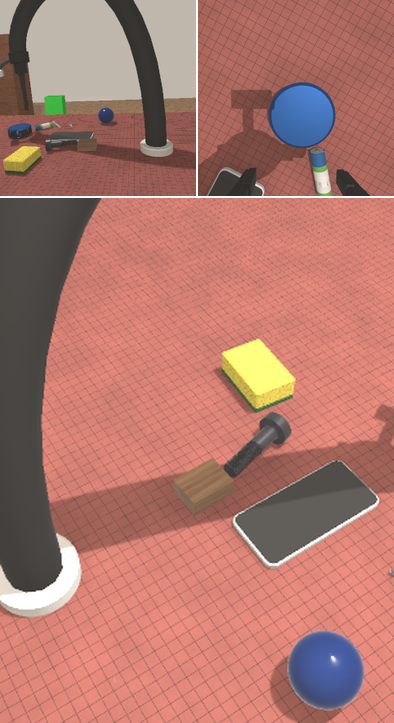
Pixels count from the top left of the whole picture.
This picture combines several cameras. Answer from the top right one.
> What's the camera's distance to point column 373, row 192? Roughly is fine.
roughly 24 cm
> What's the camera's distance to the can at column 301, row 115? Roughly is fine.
roughly 19 cm
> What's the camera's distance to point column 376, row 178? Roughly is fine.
roughly 24 cm
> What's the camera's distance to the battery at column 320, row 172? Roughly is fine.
roughly 21 cm
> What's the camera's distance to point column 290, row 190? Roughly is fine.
roughly 23 cm
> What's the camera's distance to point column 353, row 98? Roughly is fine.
roughly 23 cm
